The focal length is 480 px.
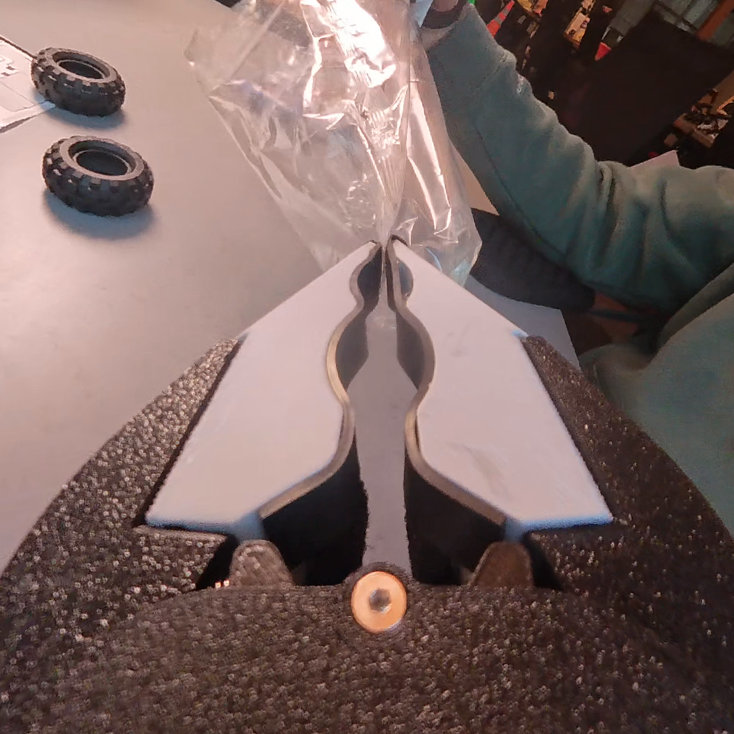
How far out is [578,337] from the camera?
1.662ft

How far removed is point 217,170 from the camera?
362mm

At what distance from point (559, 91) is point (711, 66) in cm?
48.2

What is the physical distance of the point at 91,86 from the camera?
1.036 ft

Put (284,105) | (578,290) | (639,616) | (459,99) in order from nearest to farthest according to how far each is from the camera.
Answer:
1. (639,616)
2. (284,105)
3. (459,99)
4. (578,290)

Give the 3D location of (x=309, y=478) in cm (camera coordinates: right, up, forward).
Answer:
(-0.8, -1.5, 7.3)

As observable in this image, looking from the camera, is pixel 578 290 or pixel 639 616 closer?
pixel 639 616

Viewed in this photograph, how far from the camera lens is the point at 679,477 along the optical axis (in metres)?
0.07

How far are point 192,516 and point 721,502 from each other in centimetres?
34.3

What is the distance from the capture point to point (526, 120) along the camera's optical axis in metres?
0.41

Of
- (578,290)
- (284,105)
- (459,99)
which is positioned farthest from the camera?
(578,290)

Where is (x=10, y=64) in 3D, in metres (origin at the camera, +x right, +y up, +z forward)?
(-0.251, 0.215, 0.325)

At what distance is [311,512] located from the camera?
7.2cm

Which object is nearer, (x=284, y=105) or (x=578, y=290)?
(x=284, y=105)

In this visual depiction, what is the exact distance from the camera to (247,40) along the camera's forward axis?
180mm

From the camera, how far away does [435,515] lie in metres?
0.08

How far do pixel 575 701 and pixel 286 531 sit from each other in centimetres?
3.8

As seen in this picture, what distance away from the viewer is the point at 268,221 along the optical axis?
35.3 centimetres

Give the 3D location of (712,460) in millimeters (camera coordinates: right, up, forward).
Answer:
(230, -60, 316)

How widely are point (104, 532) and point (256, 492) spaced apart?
0.063ft

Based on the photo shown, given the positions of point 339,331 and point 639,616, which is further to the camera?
point 339,331

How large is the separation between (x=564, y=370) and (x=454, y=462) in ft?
0.10

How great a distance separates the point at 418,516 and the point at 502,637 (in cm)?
3.1
